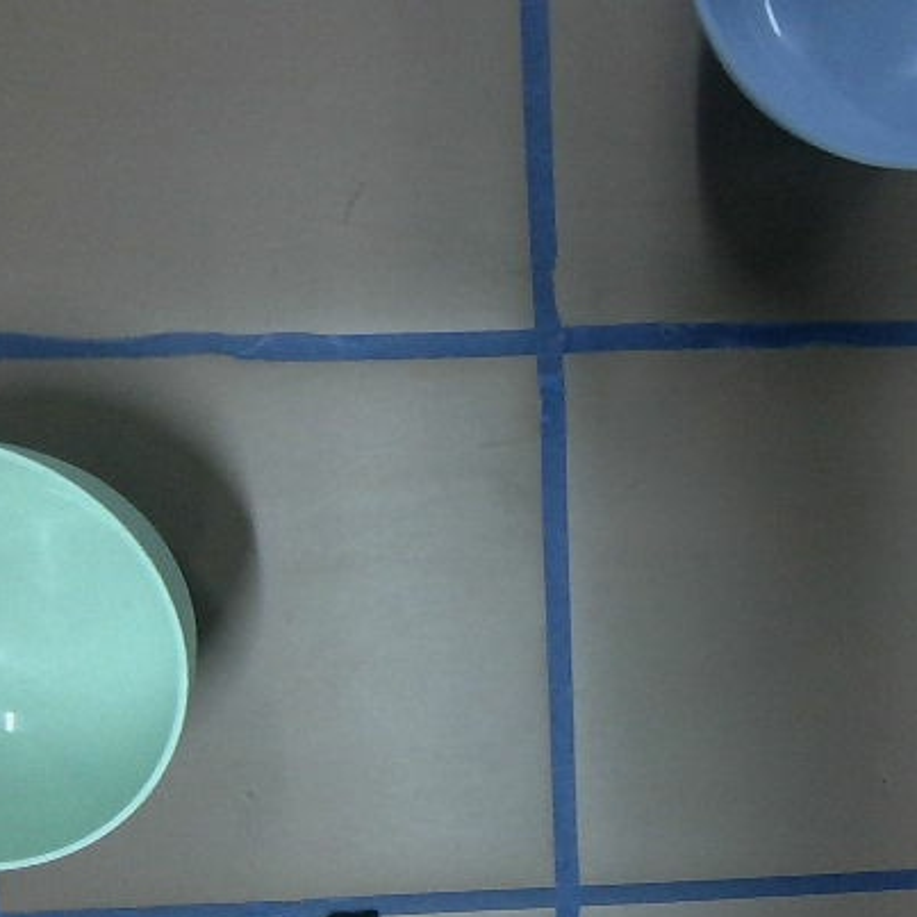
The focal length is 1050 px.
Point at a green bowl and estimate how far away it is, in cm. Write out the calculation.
Position in the image: (35, 601)
Edges: (38, 453), (38, 863)
Size in pixels = 863 − 453 = 410 px
True size ≈ 14.1 cm
Distance from the camera = focal length × true size ÷ size in pixels = 1050 × 14.1 ÷ 410 = 36.1 cm
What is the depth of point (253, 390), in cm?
40.1
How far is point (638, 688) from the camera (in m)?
0.44
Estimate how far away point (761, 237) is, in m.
0.40
